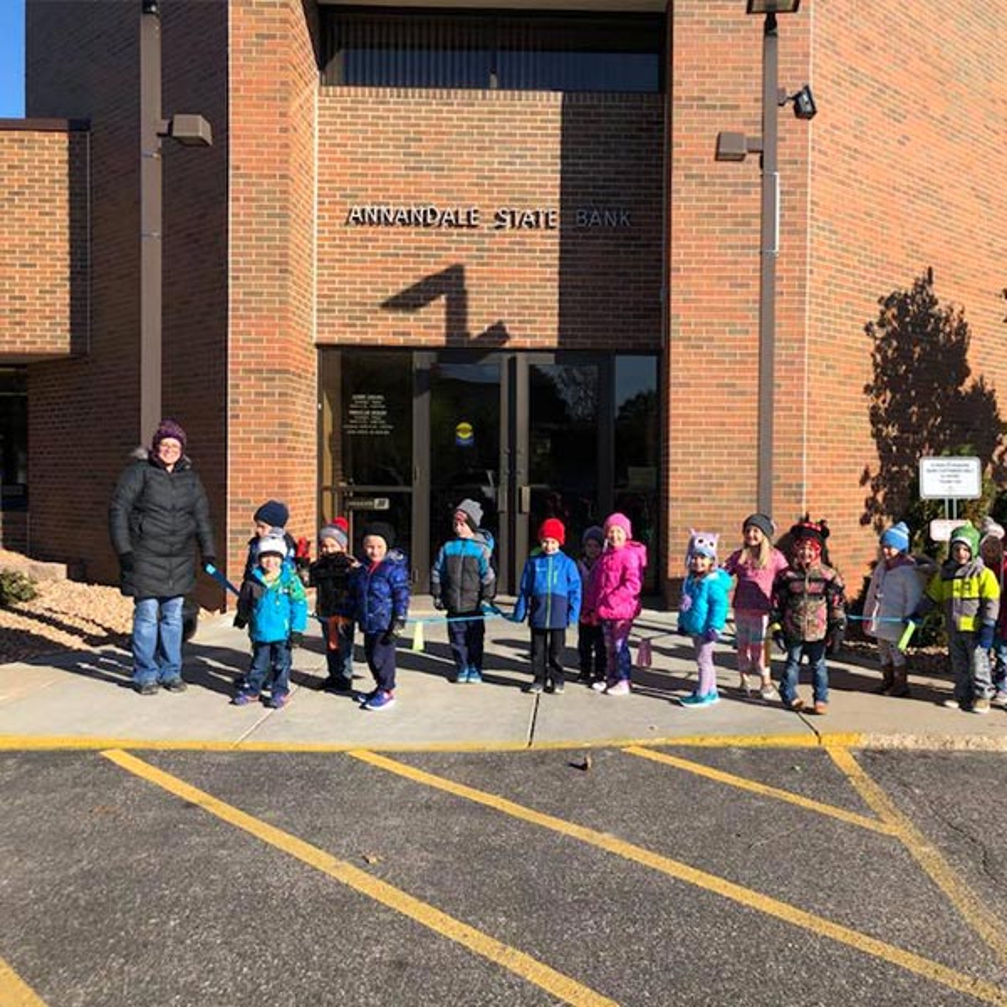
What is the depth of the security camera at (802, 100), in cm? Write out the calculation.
Endpoints: (802, 85), (811, 120)
Real size ≈ 29.8 cm
Size in pixels = √((811 - 802)² + (120 - 85)²) = 36 px
Focal length ≈ 900 px
Depth = focal length × real size / size in pixels = 900 × 29.8 / 36 = 745.0 cm
